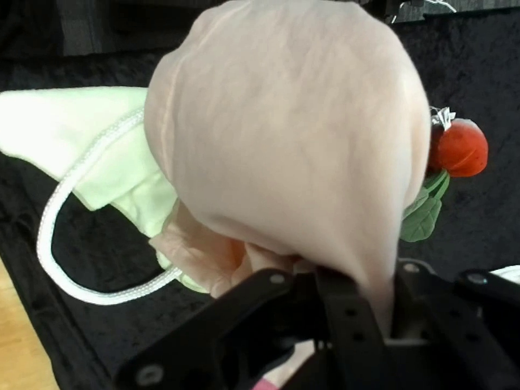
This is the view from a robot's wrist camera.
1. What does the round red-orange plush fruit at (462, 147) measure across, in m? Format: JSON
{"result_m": 0.062}
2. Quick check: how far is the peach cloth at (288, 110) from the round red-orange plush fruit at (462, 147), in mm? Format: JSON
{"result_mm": 443}
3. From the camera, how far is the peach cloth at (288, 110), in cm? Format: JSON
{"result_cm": 13.2}
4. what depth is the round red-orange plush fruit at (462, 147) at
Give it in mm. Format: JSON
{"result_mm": 508}
